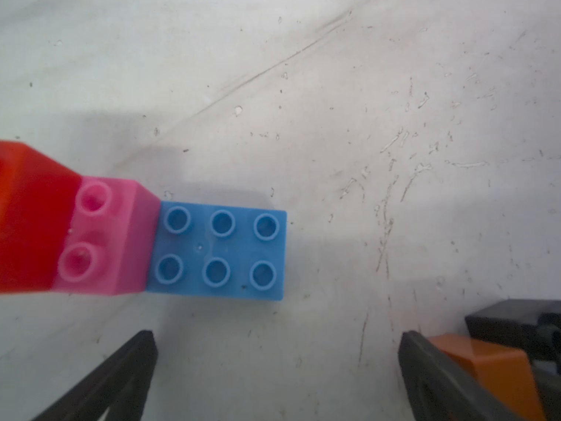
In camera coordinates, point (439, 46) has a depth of 15.0 centimeters.
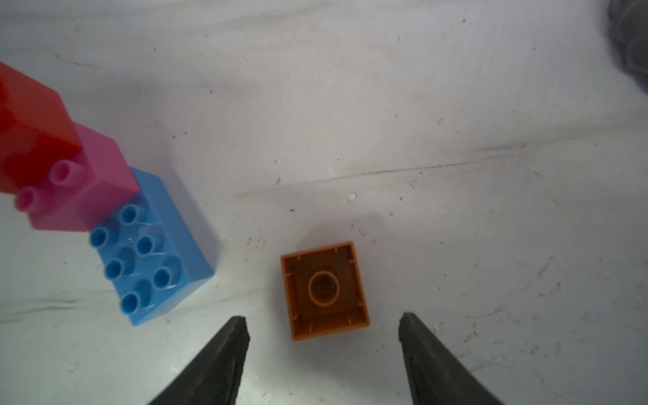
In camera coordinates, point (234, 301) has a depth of 11.7 centimeters.
